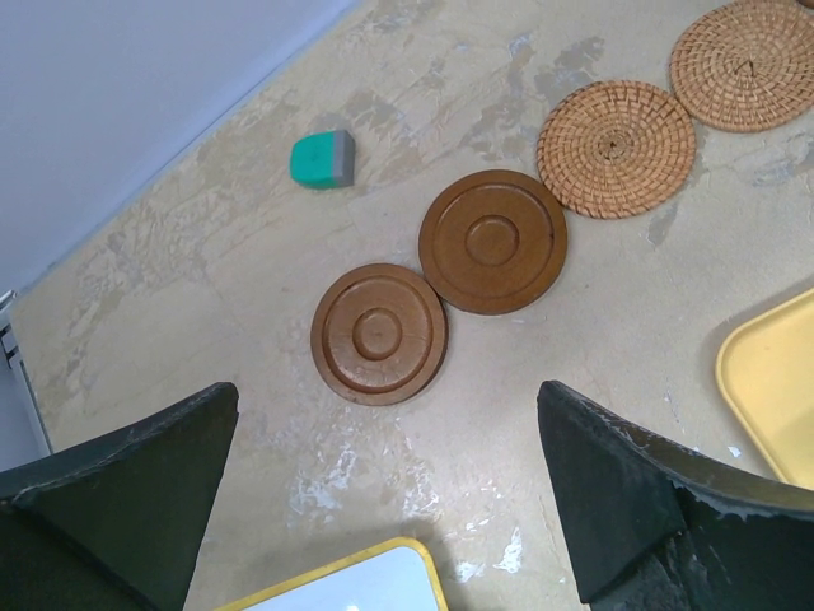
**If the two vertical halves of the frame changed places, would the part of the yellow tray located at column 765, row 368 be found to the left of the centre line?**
yes

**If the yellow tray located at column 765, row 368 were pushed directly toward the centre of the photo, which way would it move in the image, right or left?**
left

